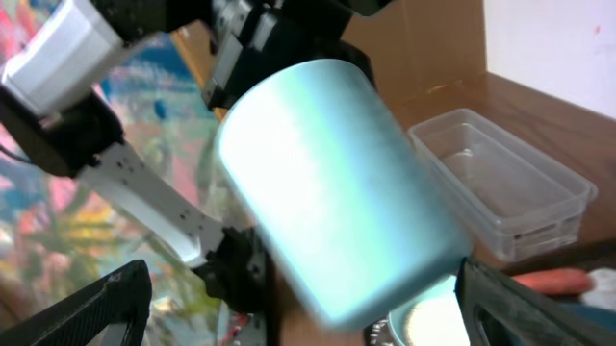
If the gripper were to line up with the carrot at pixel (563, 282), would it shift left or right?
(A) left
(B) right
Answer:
B
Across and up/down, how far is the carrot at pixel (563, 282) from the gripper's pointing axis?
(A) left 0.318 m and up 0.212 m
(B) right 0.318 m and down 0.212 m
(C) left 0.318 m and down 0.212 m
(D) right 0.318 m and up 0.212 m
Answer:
B
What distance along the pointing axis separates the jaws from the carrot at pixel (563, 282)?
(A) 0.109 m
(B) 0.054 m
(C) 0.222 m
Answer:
C
